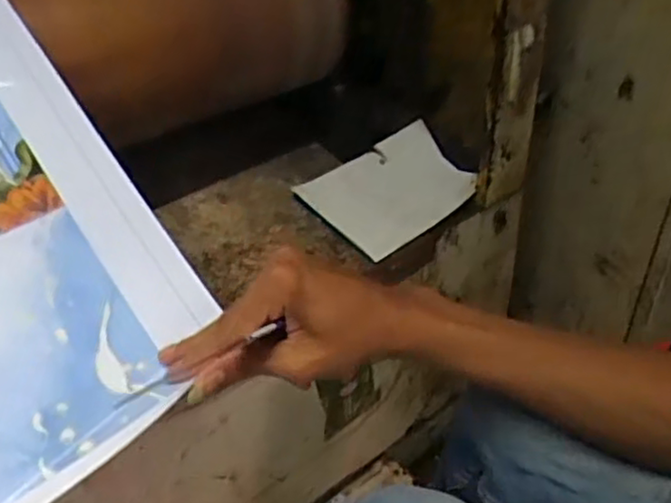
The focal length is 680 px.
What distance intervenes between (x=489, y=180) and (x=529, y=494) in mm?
504

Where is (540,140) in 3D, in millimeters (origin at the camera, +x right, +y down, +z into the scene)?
(326, -176, 1073)

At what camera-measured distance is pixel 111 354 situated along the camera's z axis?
1.394 ft

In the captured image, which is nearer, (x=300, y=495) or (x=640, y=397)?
(x=640, y=397)

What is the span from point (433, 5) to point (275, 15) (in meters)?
0.213

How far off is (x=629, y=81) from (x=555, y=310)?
0.456 m

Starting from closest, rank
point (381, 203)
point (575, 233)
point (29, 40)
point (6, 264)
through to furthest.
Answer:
1. point (6, 264)
2. point (29, 40)
3. point (381, 203)
4. point (575, 233)

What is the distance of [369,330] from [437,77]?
65.7 centimetres

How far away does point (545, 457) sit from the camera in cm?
43.4

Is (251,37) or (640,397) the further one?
(251,37)

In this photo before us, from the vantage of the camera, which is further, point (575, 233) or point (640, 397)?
point (575, 233)

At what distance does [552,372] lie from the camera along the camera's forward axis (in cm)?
40.5

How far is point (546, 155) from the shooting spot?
1.073m

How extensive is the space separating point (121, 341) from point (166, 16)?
1.280ft

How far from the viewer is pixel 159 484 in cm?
70.8

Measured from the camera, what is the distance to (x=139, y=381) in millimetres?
413

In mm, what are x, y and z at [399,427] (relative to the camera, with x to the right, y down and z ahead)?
(92, 254, 976)

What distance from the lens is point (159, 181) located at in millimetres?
960

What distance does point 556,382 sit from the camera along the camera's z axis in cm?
40.5

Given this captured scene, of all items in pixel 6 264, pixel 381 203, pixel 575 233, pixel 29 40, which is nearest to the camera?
pixel 6 264

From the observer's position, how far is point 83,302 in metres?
0.443

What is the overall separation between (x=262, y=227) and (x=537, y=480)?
19.15 inches

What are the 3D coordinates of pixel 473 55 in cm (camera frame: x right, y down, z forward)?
(19.3, -27.4, 94.4)
